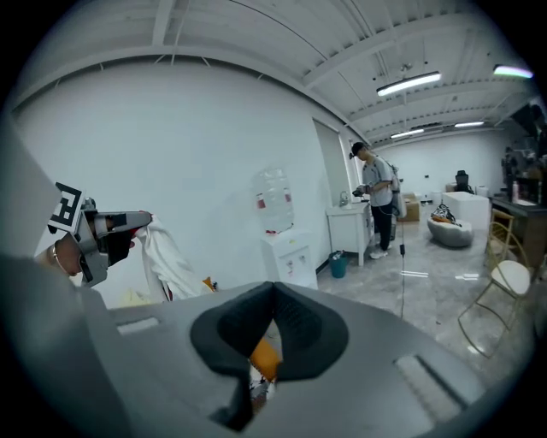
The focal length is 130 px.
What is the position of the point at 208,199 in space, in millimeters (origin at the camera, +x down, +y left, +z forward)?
(-137, 468, 854)

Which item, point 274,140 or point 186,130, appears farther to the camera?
point 274,140

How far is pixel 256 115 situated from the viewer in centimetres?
110.7

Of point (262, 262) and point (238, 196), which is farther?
point (262, 262)

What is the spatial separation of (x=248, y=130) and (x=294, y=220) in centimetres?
100.7

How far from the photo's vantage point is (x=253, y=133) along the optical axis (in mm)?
1083

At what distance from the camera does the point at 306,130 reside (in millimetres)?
1610

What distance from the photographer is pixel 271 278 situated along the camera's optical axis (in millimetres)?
1016

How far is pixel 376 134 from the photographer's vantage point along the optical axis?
312.3 centimetres

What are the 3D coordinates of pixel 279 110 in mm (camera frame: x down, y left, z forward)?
(-1330, -64, 1308)

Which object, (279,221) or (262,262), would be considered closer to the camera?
(279,221)

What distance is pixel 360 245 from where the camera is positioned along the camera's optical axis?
59.59 inches

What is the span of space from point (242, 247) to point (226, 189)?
47.3cm

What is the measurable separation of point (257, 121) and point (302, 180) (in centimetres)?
81.7

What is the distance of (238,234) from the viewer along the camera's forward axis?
985mm

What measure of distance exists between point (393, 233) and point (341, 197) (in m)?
1.236

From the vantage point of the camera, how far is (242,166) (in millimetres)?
1017

